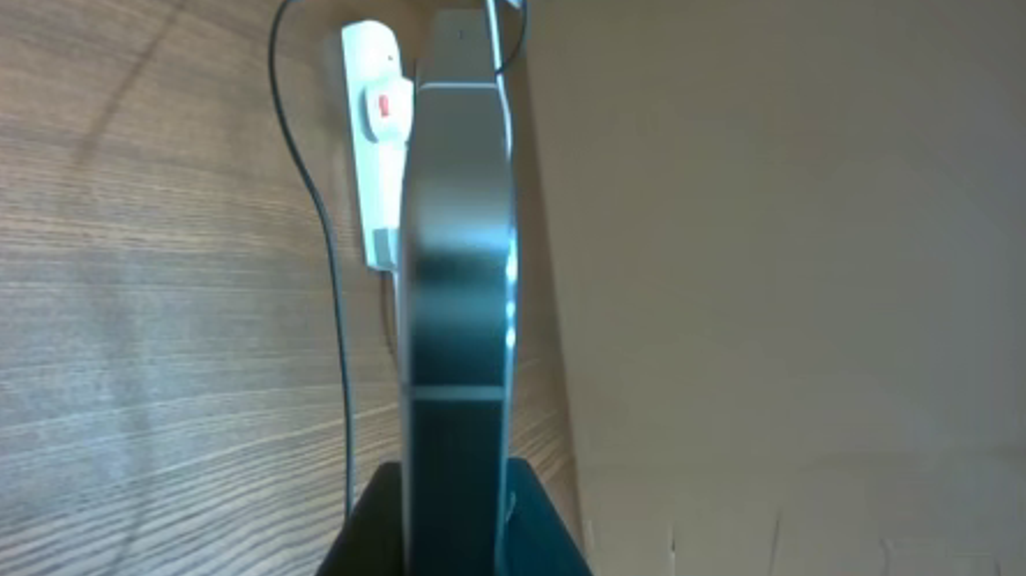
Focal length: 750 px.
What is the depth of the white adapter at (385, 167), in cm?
61.7
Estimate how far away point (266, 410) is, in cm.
47.8
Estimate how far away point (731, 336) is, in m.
0.886
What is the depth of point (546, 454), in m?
0.883
